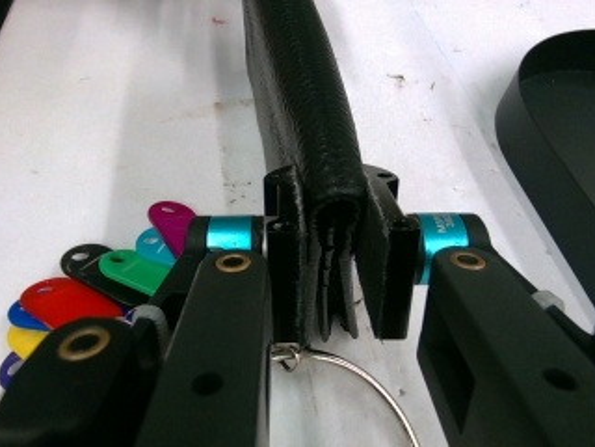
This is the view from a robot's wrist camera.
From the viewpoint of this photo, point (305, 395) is 0.149 m away.
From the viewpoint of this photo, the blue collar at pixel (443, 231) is 0.090 m away.
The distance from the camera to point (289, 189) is 0.099 m.
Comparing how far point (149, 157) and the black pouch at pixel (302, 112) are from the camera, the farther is point (149, 157).
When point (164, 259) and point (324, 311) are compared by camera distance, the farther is point (164, 259).
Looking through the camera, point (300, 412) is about 0.146 m away.
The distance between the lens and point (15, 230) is 0.183 m.
